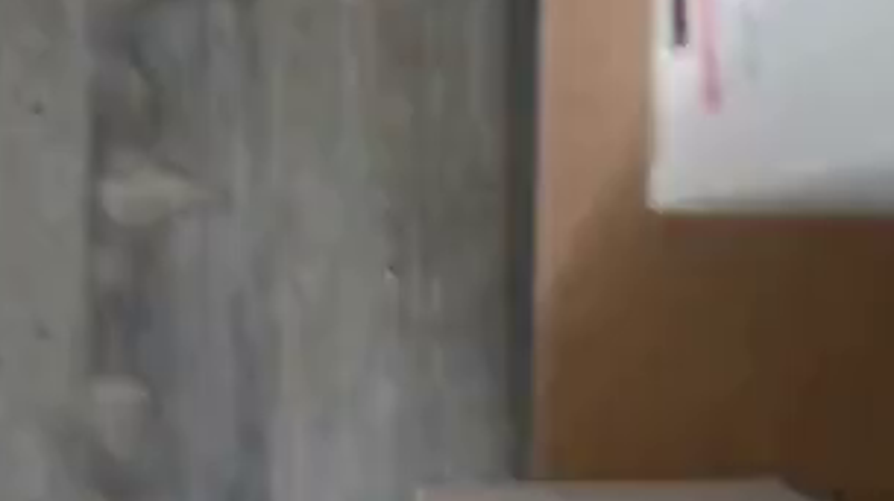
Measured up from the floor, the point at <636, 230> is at 3 inches.
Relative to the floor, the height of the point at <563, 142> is 3 inches.
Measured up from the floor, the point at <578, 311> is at 3 inches.
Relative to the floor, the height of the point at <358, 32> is 0 inches.
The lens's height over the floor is 15 inches.
